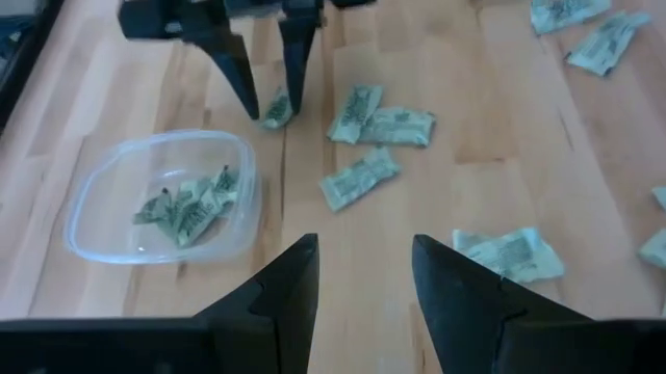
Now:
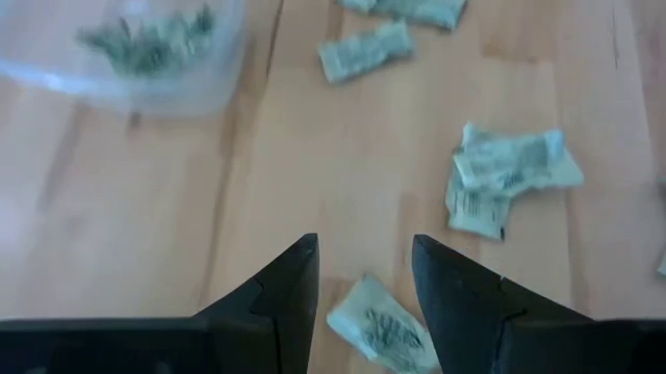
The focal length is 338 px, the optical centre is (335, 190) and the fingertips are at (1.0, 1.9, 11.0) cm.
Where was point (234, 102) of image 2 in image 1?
[259, 237]
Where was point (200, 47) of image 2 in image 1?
[226, 201]
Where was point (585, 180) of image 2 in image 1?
[568, 269]
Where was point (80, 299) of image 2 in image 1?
out of view
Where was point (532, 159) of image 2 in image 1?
[516, 254]
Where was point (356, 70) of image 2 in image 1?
[353, 196]
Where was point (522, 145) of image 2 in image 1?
[505, 243]
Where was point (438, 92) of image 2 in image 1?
[425, 204]
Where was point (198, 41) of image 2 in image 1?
[224, 195]
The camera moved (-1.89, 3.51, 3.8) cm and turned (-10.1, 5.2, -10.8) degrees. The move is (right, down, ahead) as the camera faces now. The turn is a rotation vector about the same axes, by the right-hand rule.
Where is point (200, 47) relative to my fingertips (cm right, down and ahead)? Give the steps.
Match in image 1: (226, 201)
Lens distortion: small
Without the rotation = (226, 201) rotated by (10.1, -5.2, 10.8) degrees = (195, 116)
Shift in y = 116 - 47 = 69 px
Pixels from centre = 116 - 190 = -74 px
Depth = (focal length · move down - pixels from centre · move ahead) / shift = (338 · 3.51 - (-74) · 3.8) / 69 = (1186.38 - (-281.2)) / 69 = 1467.58 / 69 = 21.3 cm
Right of the camera = (x - centre x) · depth / focal length = (200 - 335) · 21.3 / 338 = -8.5 cm
Down from the camera = (y - centre y) · depth / focal length = (47 - 190) · 21.3 / 338 = -9.0 cm
Offset = (right, down, depth) - fingertips = (-8.5, -9.0, 21.3) - (1.0, 1.9, 11.0) = (-9.5, -10.9, 10.3) cm
Would closing now pinch that exact spot? no
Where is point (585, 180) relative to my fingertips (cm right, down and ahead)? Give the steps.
Match in image 1: (568, 269)
Lens distortion: small
Without the rotation = (568, 269) rotated by (10.1, -5.2, 10.8) degrees = (507, 241)
Shift in x = 507 - 585 = -78 px
Pixels from centre = 507 - 335 = 172 px
Depth = (focal length · move right - pixels from centre · move ahead) / shift = (338 · (-1.89) - 172 · 3.8) / (-78) = (-638.82 - 653.6) / (-78) = -1292.42 / (-78) = 16.6 cm
Right of the camera = (x - centre x) · depth / focal length = (585 - 335) · 16.6 / 338 = 12.3 cm
Down from the camera = (y - centre y) · depth / focal length = (180 - 190) · 16.6 / 338 = -0.5 cm
Offset = (right, down, depth) - fingertips = (12.3, -0.5, 16.6) - (1.0, 1.9, 11.0) = (11.3, -2.4, 5.6) cm
Would closing now pinch that exact spot? no
